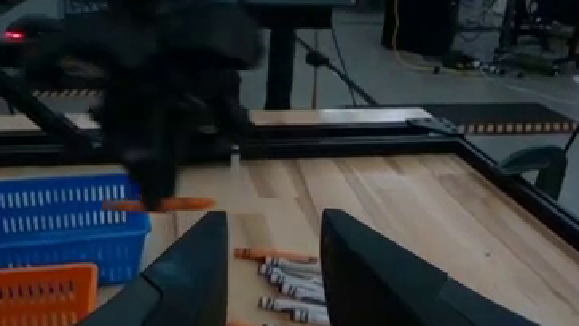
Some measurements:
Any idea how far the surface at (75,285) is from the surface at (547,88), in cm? 408.1 centimetres
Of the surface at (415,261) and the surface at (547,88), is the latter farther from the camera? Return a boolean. true
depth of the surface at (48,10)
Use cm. 107.4 centimetres
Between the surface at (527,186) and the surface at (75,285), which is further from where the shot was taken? the surface at (527,186)
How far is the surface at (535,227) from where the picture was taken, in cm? 58.4 centimetres
